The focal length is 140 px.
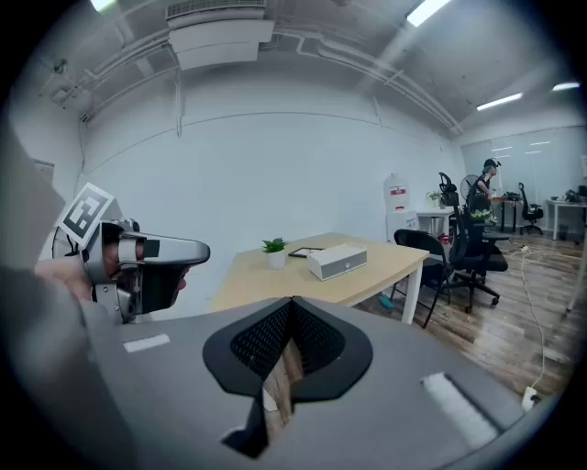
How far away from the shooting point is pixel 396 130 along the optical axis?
5.607 feet

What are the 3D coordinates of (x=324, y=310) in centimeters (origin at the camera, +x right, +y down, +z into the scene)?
(2.0, 5.4, 8.5)

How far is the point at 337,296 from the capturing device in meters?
0.41

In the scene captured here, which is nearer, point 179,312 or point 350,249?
point 350,249

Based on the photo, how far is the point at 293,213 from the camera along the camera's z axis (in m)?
1.37

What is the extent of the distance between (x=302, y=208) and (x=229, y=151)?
909mm

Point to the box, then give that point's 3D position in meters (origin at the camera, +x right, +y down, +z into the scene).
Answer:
(337,260), at (0.172, 0.118, 0.539)

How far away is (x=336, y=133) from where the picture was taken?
1.42 meters

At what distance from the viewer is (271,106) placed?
3.945 ft

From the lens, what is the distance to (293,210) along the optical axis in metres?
1.36

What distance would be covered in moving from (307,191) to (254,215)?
22.99 inches

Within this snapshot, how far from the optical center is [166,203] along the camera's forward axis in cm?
103.8

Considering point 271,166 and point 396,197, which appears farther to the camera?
point 396,197

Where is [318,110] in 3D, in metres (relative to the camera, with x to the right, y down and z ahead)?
(0.290, -1.441, 1.340)

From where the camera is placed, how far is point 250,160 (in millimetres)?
1213

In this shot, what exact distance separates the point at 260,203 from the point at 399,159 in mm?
2210

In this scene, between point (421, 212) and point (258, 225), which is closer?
point (258, 225)

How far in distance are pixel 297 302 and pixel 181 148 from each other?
5.568 ft
